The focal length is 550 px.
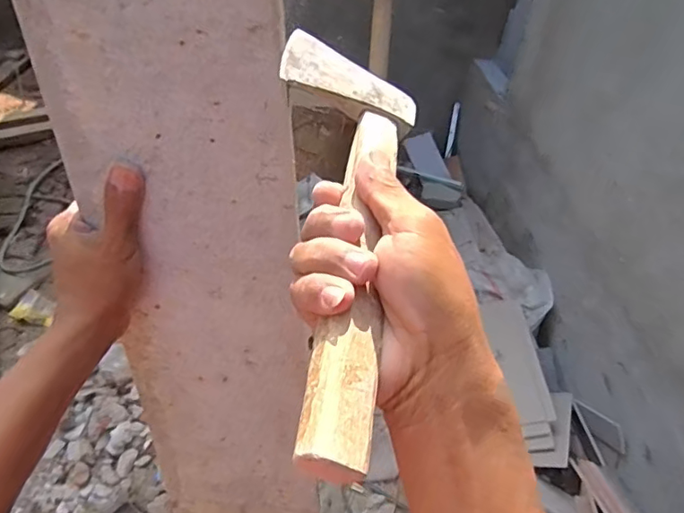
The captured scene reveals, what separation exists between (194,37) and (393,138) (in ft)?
0.47

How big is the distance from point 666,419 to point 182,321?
1.46 metres

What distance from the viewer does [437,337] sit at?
9.71 inches

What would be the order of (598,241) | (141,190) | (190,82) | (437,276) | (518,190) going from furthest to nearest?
(518,190)
(598,241)
(141,190)
(190,82)
(437,276)

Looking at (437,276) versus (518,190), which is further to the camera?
(518,190)

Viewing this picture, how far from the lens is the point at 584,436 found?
69.68 inches

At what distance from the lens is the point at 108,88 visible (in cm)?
37.8

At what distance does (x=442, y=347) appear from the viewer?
246mm

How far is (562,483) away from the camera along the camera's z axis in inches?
61.96

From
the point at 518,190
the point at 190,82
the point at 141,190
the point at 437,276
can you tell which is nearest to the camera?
the point at 437,276

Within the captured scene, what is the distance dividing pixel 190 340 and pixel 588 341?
1704 millimetres

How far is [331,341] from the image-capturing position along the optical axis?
24.3 cm

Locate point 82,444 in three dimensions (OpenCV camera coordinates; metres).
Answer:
(-0.865, 0.625, 1.821)

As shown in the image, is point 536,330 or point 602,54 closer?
point 602,54

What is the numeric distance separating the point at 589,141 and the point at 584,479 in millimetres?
1160

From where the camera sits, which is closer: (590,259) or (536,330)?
(590,259)

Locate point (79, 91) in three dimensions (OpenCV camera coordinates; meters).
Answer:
(-0.184, -0.116, 0.383)

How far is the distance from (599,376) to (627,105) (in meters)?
0.87

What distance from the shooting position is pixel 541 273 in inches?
86.74

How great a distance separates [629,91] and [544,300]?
80.6cm

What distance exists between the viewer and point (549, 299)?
2.13m

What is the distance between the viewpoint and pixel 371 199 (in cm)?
28.8

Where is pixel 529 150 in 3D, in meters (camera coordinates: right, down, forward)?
(0.882, -0.501, 2.587)
